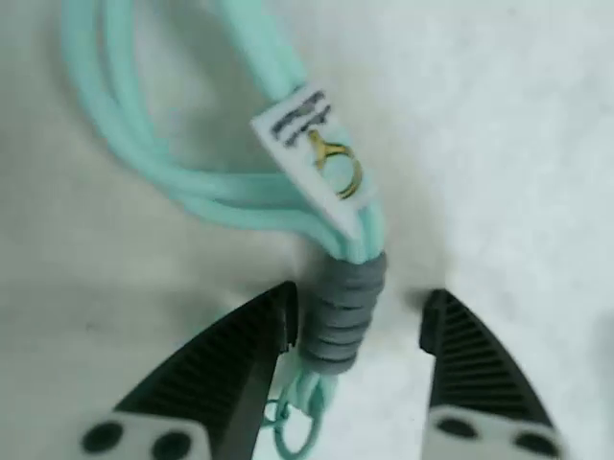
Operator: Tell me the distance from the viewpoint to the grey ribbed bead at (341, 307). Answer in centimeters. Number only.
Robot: 12.6
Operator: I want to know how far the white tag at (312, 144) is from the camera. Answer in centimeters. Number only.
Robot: 10.0
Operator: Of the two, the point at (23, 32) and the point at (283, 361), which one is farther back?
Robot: point at (283, 361)
